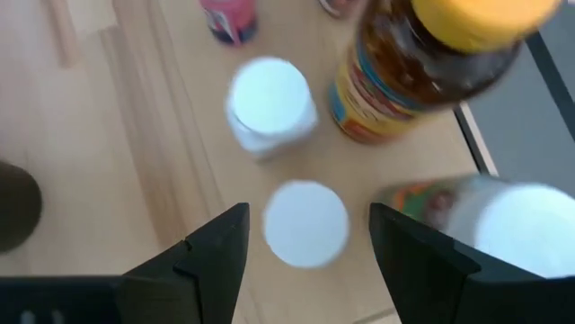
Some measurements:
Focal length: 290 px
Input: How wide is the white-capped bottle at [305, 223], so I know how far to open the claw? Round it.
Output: 5cm
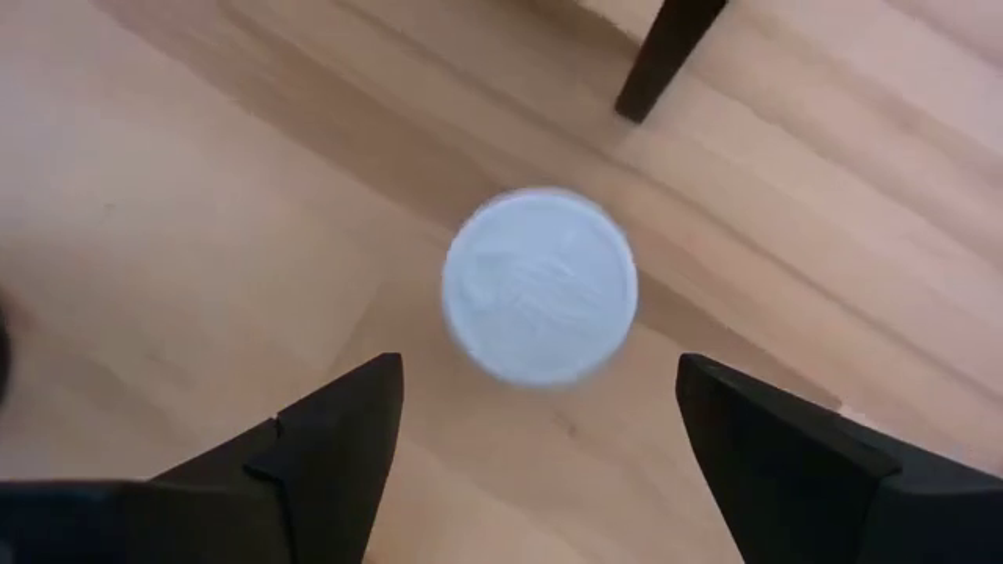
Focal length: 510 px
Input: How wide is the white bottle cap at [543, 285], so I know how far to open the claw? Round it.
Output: 4cm
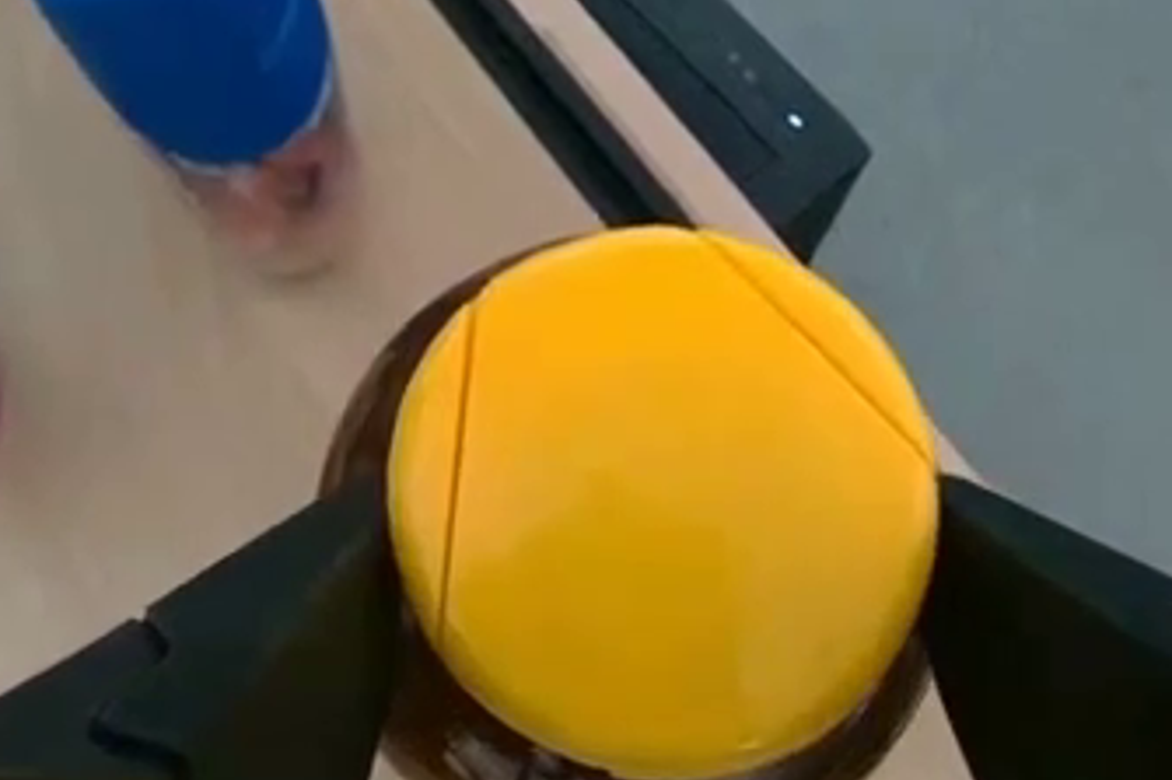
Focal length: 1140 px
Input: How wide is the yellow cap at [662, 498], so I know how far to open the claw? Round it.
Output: 5cm
